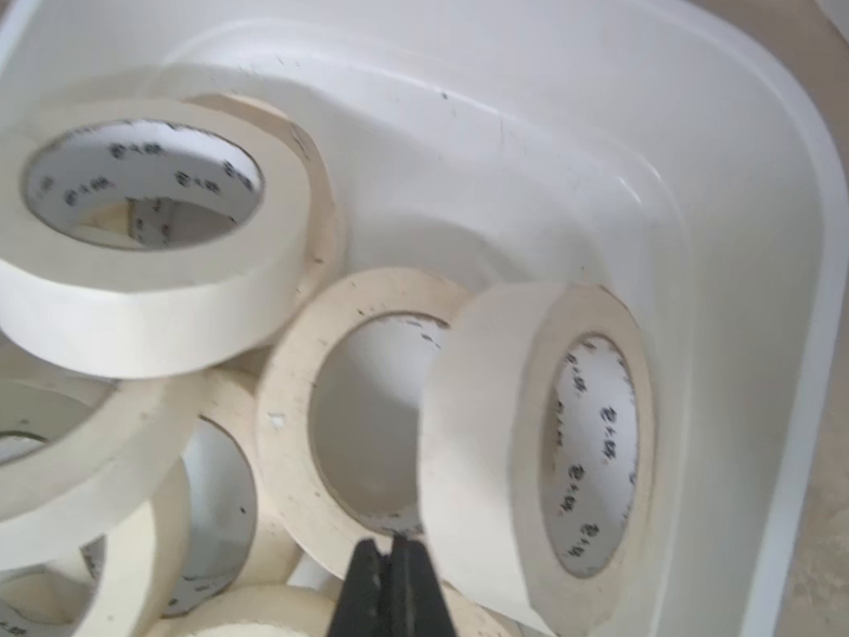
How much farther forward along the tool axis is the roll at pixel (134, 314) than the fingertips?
About 78 mm.
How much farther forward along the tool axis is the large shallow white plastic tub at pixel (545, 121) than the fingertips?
About 227 mm.
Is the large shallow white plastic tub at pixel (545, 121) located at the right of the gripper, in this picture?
Yes.
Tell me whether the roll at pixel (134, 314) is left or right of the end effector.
My answer: left.
